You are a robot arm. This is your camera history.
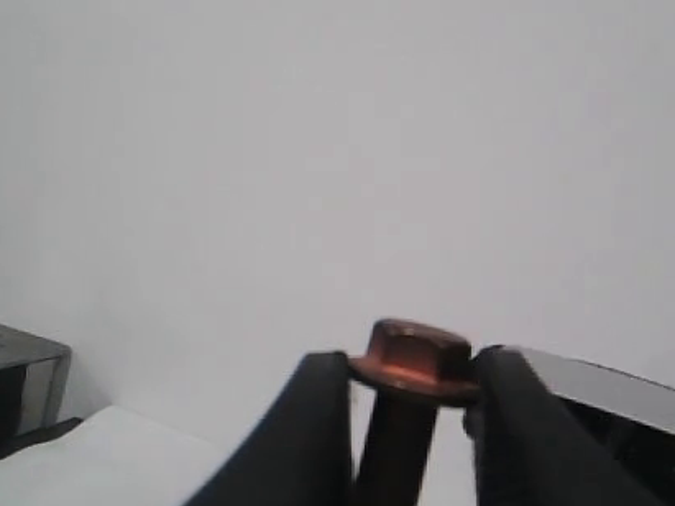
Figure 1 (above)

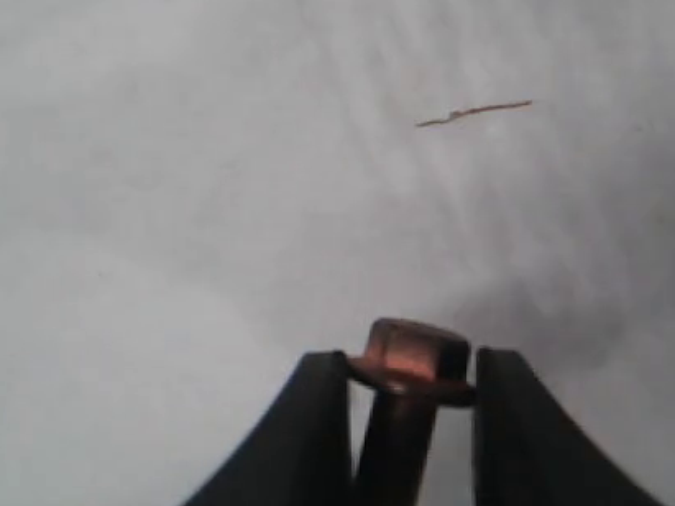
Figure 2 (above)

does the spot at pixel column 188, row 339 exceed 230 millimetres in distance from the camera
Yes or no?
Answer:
no
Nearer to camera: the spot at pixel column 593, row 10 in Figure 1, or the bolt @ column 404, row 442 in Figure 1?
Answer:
the bolt @ column 404, row 442 in Figure 1
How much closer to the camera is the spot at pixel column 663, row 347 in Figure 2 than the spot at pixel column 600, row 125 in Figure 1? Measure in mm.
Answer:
554 millimetres
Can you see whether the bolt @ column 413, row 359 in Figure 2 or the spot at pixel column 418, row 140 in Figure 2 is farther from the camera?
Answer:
the spot at pixel column 418, row 140 in Figure 2
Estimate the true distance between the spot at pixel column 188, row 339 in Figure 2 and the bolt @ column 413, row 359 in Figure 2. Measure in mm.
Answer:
68 millimetres
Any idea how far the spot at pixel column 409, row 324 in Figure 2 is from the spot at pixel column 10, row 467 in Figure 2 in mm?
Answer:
105 millimetres
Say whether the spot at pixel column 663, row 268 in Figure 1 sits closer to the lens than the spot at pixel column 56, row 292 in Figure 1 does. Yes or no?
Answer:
yes
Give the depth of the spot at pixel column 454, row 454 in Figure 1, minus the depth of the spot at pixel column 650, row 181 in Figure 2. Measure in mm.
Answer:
613 millimetres
